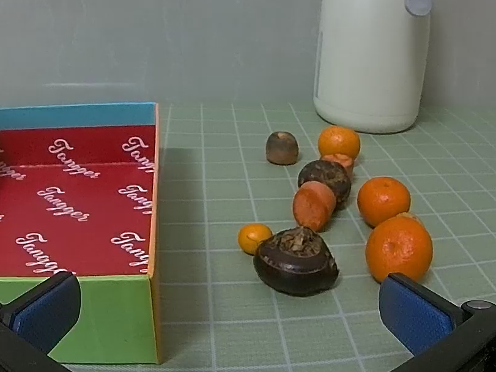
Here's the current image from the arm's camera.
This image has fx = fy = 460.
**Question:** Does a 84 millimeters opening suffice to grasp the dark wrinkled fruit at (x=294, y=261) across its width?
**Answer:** yes

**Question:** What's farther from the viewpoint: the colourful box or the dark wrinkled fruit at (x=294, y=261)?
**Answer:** the colourful box

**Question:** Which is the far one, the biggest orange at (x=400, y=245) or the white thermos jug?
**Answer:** the white thermos jug

